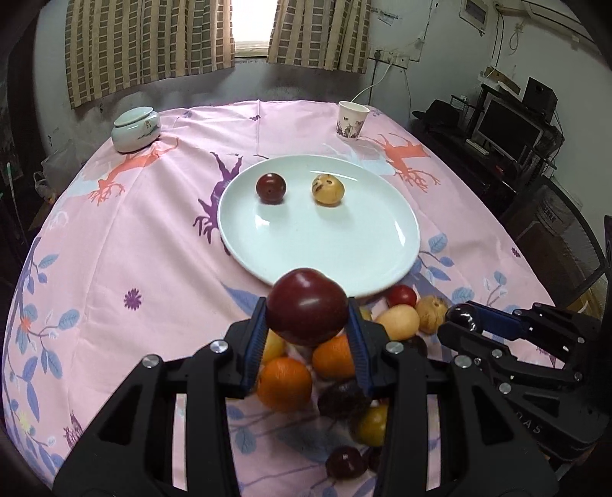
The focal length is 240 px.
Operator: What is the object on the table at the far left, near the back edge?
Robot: A pale lidded ceramic jar
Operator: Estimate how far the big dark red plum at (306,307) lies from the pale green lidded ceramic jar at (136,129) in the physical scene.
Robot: approximately 55.7cm
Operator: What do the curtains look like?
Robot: They are beige with columns of dark rectangular marks and lighter stripes.
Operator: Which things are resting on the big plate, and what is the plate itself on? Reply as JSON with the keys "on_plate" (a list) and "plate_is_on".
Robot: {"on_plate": ["dark red round fruit", "tan round item"], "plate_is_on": "table with a pink cloth"}
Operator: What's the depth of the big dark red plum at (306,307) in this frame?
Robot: approximately 10.1cm
